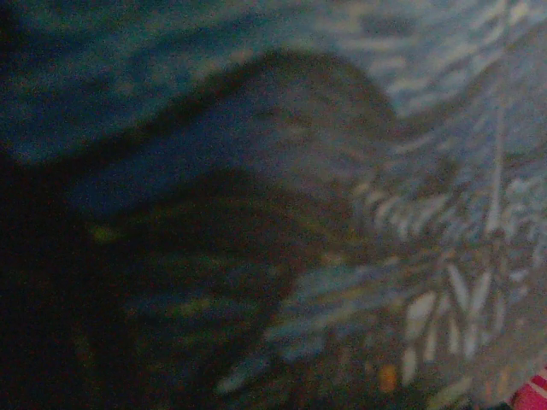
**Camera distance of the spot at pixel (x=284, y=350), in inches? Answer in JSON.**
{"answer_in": 3.2}

